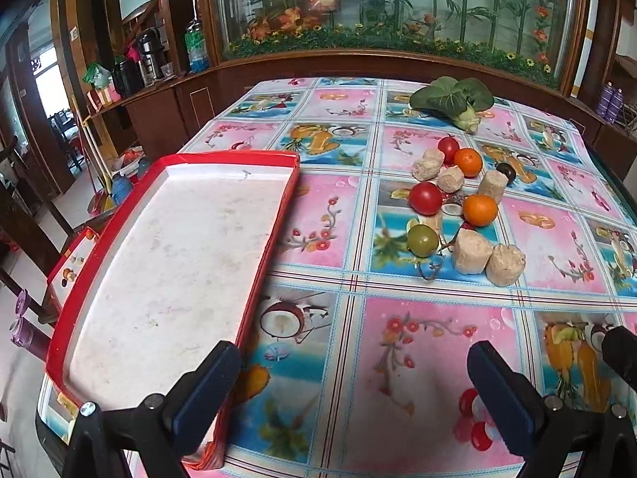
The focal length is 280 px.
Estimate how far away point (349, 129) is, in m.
0.370
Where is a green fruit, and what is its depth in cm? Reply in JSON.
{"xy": [422, 240], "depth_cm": 21.2}
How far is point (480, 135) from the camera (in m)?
0.382
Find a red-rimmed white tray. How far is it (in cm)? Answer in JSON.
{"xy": [169, 280], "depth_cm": 20.2}
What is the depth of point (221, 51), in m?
0.957
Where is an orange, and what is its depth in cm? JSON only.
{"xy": [479, 208], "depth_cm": 22.9}
